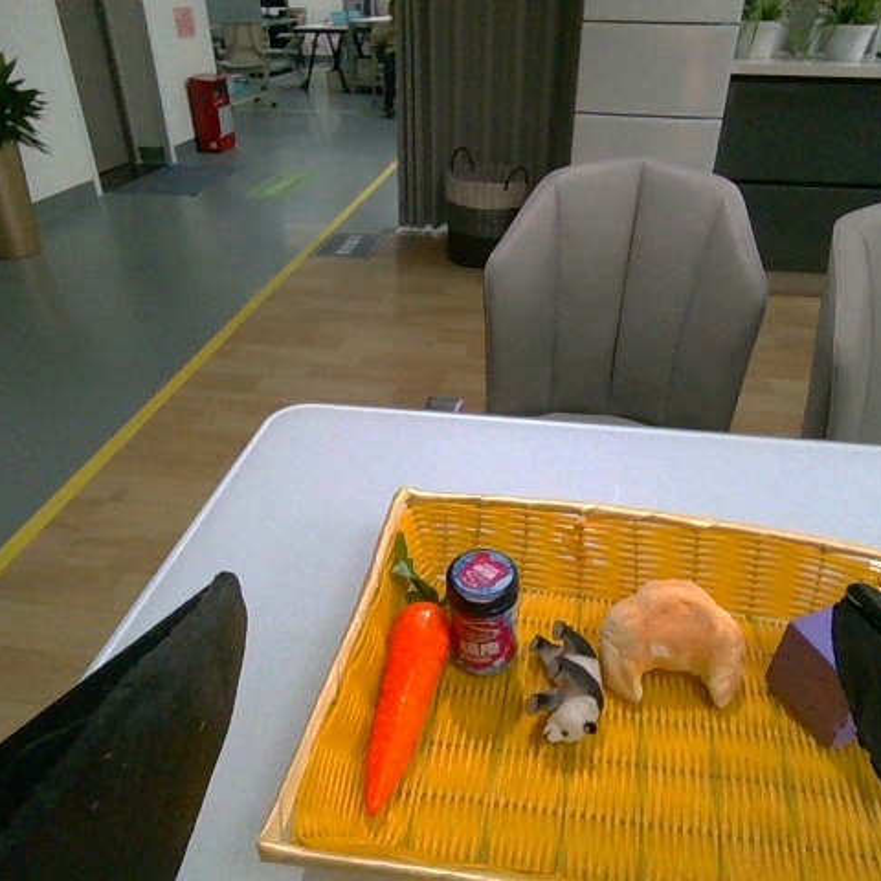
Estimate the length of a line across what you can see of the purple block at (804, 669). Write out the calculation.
Actual span ≈ 7.8 cm
Opposite edges: (794, 620), (819, 742)
Span in the image = √((819 − 794)² + (742 − 620)²) = 125 px
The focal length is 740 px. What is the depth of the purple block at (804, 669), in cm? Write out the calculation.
Distance from the camera = focal length × actual span ÷ span in the image = 740 × 7.8 ÷ 125 = 46.2 cm
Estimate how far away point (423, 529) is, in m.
0.564
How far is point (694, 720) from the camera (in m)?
0.470
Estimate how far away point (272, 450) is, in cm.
77.5
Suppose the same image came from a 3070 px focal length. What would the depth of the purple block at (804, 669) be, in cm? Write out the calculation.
Distance from the camera = focal length × actual span ÷ span in the image = 3070 × 7.8 ÷ 125 = 191.6 cm
